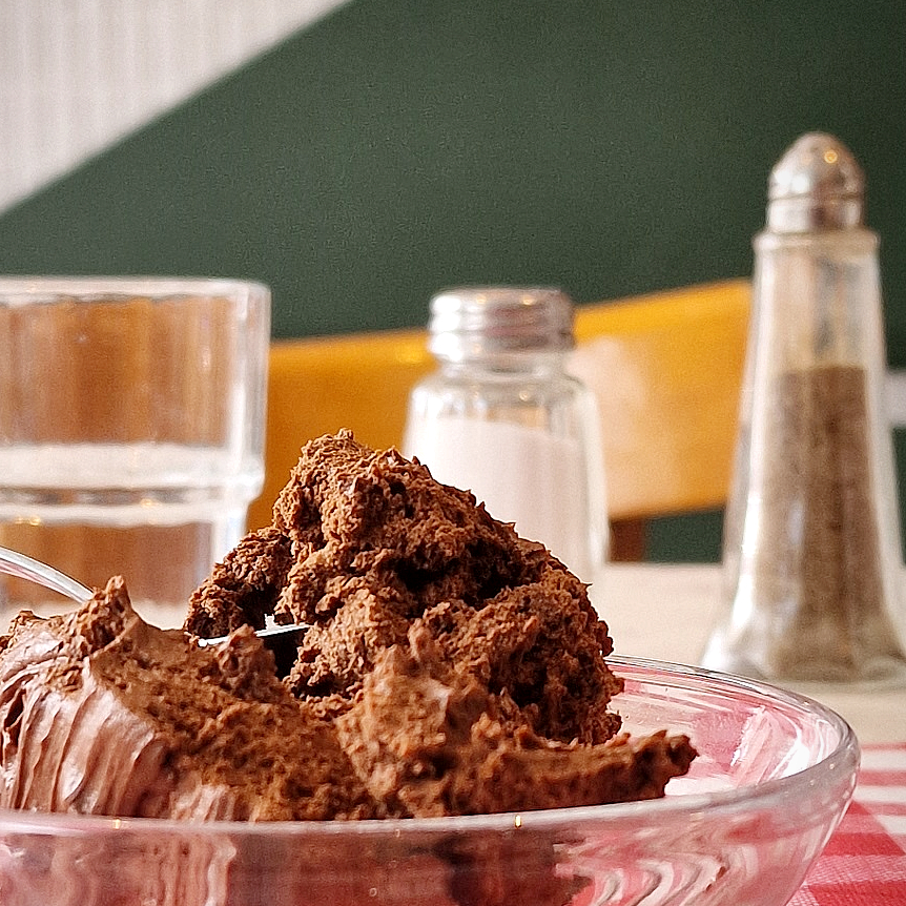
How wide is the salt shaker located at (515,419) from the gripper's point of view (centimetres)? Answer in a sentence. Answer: From the image, the width of the salt shaker located at (515,419) is estimated at 4 centimetres.
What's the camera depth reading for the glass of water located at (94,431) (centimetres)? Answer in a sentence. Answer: The z-distance from the camera to the glass of water located at (94,431) is 53 centimetres.
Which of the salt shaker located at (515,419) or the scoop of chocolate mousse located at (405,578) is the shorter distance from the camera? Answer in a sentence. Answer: Comparing the salt shaker located at (515,419) and the scoop of chocolate mousse located at (405,578), the smaller distance from the camera belongs to the scoop of chocolate mousse.
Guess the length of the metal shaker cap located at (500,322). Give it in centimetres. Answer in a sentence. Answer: A ruler laid along the metal shaker cap located at (500,322) would read about 3 centimetres.
